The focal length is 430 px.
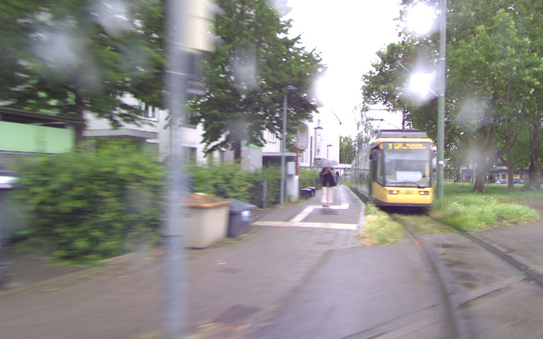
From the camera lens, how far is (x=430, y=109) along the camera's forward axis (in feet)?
92.4

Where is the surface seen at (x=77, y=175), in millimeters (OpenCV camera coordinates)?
(-2945, 96, 6533)

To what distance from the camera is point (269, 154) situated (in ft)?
111

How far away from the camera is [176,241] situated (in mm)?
7718

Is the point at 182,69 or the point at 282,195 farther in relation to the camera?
the point at 282,195

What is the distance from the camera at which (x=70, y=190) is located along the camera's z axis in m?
6.51

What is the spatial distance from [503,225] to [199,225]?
9.32 m

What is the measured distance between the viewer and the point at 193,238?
7645mm

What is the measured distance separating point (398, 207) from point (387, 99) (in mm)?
10028

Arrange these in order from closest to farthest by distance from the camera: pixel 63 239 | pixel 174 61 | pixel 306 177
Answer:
pixel 174 61, pixel 63 239, pixel 306 177

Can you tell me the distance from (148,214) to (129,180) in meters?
0.77

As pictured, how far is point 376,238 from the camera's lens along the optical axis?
923cm

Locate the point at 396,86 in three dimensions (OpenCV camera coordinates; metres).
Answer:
(7.36, -4.68, 24.96)

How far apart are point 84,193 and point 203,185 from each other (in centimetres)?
351

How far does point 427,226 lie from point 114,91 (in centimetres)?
890

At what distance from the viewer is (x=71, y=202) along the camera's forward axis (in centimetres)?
638

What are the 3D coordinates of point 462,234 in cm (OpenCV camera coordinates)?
(483, 159, 1065)

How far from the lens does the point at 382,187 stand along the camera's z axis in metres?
16.8

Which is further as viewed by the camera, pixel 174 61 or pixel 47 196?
pixel 47 196

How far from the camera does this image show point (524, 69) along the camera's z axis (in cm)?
2029

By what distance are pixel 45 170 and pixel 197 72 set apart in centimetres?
449

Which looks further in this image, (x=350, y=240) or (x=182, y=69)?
(x=350, y=240)

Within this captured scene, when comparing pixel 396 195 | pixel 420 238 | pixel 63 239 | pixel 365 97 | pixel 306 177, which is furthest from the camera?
pixel 365 97
